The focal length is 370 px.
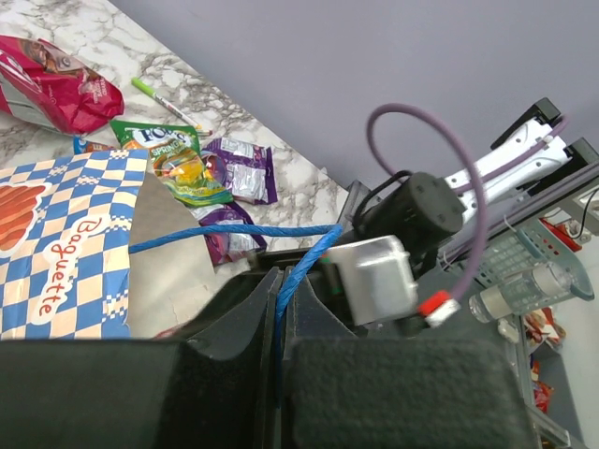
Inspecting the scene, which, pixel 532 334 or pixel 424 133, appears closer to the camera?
pixel 424 133

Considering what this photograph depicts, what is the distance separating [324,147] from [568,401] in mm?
2306

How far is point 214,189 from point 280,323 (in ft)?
1.59

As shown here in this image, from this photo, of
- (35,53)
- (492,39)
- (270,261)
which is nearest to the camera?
(270,261)

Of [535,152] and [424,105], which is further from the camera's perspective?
[424,105]

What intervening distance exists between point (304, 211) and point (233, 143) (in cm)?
18.7

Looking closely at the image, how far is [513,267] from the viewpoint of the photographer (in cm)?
85.5

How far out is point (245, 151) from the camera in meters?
0.65

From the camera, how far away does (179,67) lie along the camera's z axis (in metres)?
0.74

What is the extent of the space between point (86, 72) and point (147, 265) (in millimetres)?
328

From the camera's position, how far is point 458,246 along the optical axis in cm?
86.5

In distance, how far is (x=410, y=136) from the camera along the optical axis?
0.75 metres

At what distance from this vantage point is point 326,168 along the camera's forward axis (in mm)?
863

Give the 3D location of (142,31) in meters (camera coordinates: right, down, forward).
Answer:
(-0.326, -0.403, 0.738)

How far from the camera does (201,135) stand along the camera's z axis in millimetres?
671

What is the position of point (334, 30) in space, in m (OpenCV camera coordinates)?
(0.058, -0.368, 0.673)

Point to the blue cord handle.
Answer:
[234, 228]

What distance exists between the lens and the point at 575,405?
2086mm
